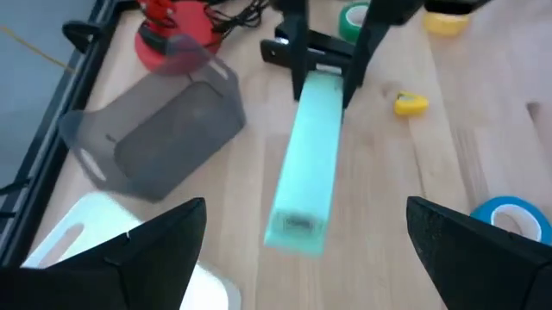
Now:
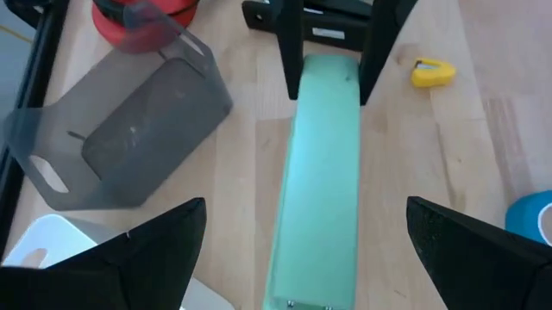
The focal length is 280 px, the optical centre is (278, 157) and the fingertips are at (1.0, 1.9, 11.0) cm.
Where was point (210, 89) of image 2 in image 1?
[228, 107]
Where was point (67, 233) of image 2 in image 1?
[105, 210]
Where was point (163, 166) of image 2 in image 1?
[184, 167]
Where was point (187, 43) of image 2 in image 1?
[214, 68]
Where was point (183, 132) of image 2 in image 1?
[201, 142]
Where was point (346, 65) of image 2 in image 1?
[336, 80]
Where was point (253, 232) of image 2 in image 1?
[257, 231]
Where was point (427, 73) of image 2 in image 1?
[406, 103]
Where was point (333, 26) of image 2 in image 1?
[332, 62]
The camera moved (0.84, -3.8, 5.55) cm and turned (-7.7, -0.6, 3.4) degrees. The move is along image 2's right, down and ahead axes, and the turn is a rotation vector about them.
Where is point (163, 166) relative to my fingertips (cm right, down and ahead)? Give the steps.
Match in image 1: (184, 167)
Lens distortion: small
With the camera's turn undone = (184, 167) rotated by (7.7, 0.6, -3.4) degrees = (187, 135)
Shift in y = 135 - 166 = -31 px
Pixels from centre = 135 - 157 = -22 px
Depth = (focal length * move down - pixels from centre * move ahead) / shift = (280 * (-3.8) - (-22) * 5.55) / (-31) = (-1064 - (-122.1)) / (-31) = -941.9 / (-31) = 30.4 cm
Right of the camera = (x - centre x) * depth / focal length = (163 - 278) * 30.4 / 280 = -12.5 cm
Down from the camera = (y - centre y) * depth / focal length = (166 - 157) * 30.4 / 280 = 1.0 cm
Offset = (right, down, depth) - fingertips = (-12.5, 1.0, 30.4) - (1.0, 1.9, 11.0) = (-13.5, -0.9, 19.4) cm
If I closed now, would that point be between the fingertips? no
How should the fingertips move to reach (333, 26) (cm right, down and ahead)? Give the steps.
Match in image 1: (332, 62)
Lens distortion: small, but the parallax is too slight for a reliable depth
Estimated depth ~ 30.2 cm
Right of the camera ~ 6.0 cm
Down from the camera ~ -14.3 cm
Offset = (right, down, depth) - fingertips = (6.0, -14.3, 30.2) - (1.0, 1.9, 11.0) = (5.0, -16.2, 19.2) cm
If I closed now, would that point be between the fingertips? no
